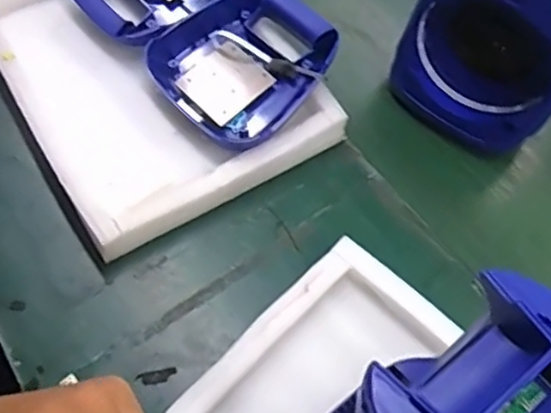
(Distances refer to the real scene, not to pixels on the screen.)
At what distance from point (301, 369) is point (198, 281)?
0.126 m

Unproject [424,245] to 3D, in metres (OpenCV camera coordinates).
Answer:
(0.146, 0.037, 0.644)

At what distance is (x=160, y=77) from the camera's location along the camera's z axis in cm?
65.5

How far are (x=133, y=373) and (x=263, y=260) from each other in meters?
0.158

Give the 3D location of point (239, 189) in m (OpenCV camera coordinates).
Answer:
(-0.038, -0.019, 0.629)

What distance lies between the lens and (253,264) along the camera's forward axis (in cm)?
60.4

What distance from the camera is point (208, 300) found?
58.3 centimetres

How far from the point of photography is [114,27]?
2.152 feet

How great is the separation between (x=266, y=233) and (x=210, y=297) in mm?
85

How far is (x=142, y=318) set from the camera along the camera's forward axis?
564 mm

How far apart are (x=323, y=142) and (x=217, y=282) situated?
0.613ft

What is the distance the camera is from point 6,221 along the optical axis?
0.584m

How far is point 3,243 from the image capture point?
57.5cm

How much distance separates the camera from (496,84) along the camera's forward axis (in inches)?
26.47

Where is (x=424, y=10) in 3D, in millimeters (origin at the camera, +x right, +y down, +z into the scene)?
(153, -205, 644)

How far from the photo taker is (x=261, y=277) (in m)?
0.598

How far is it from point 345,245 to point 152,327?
189 mm

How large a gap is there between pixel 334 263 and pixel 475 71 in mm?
276
